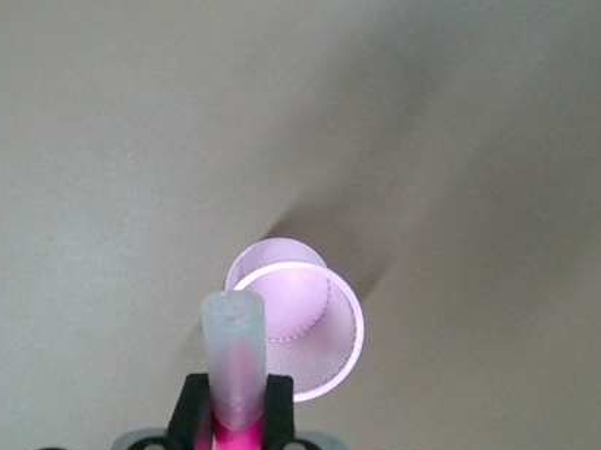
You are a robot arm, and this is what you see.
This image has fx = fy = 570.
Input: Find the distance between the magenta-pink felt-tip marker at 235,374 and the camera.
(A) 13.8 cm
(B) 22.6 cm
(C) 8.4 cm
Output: A
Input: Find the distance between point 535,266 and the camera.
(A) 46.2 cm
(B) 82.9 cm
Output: A
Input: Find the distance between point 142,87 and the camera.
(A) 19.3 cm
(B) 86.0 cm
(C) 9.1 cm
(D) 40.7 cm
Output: D
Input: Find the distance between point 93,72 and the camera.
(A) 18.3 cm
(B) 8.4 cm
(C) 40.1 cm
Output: C
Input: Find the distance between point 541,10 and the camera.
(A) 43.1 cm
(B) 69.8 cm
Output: A
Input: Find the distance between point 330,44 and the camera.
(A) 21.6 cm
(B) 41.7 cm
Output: B
